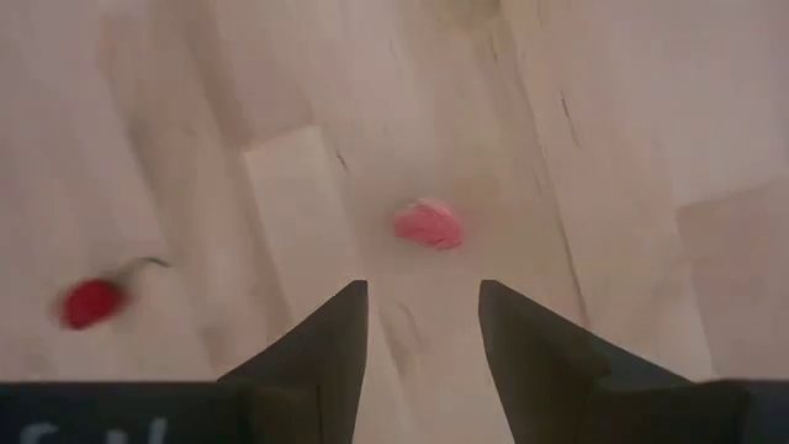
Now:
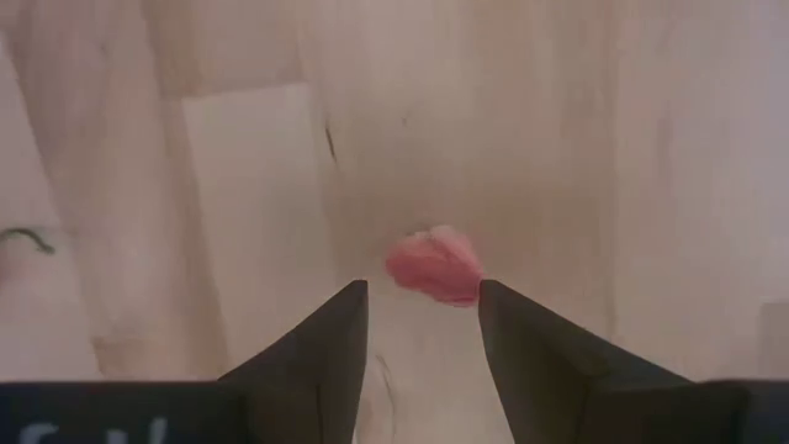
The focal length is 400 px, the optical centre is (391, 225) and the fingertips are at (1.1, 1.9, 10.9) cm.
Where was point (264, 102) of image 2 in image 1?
[293, 142]
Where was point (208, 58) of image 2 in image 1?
[254, 119]
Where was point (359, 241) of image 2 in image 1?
[369, 218]
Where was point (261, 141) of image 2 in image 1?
[296, 168]
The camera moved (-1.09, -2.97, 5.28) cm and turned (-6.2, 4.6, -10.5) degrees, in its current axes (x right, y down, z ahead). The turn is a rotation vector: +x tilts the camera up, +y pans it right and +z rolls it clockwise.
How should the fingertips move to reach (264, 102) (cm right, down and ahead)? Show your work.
Match in image 1: (293, 142)
Lens distortion: small
With the camera's turn undone = (293, 142) rotated by (6.2, -4.6, 10.5) degrees = (277, 73)
Disparity in y = 73 − 102 = -29 px
Pixels from centre = 73 − 225 = -152 px
Depth = (focal length × move down − pixels from centre × move ahead) ÷ disparity = (400 × (-2.97) − (-152) × 5.28) ÷ (-29) = (-1188 − (-802.56)) ÷ (-29) = -385.44 ÷ (-29) = 13.3 cm
Right of the camera = (x − centre x) × depth ÷ focal length = (264 − 391) × 13.3 ÷ 400 = -4.2 cm
Down from the camera = (y − centre y) × depth ÷ focal length = (102 − 225) × 13.3 ÷ 400 = -4.1 cm
Offset = (right, down, depth) − fingertips = (-4.2, -4.1, 13.3) − (1.1, 1.9, 10.9) = (-5.3, -6.0, 2.4) cm
If I closed now, would that point be between the fingertips? no
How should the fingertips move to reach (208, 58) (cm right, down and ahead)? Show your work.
Match in image 1: (254, 119)
Lens distortion: small
With the camera's turn undone = (254, 119) rotated by (6.2, -4.6, 10.5) degrees = (238, 39)
Disparity in x = 238 − 208 = 30 px
Pixels from centre = 238 − 391 = -153 px
Depth = (focal length × move right − pixels from centre × move ahead) ÷ disparity = (400 × (-1.09) − (-153) × 5.28) ÷ 30 = (-436 − (-807.84)) ÷ 30 = 371.84 ÷ 30 = 12.4 cm
Right of the camera = (x − centre x) × depth ÷ focal length = (208 − 391) × 12.4 ÷ 400 = -5.7 cm
Down from the camera = (y − centre y) × depth ÷ focal length = (58 − 225) × 12.4 ÷ 400 = -5.2 cm
Offset = (right, down, depth) − fingertips = (-5.7, -5.2, 12.4) − (1.1, 1.9, 10.9) = (-6.8, -7.1, 1.5) cm
If I closed now, would that point be between the fingertips? no
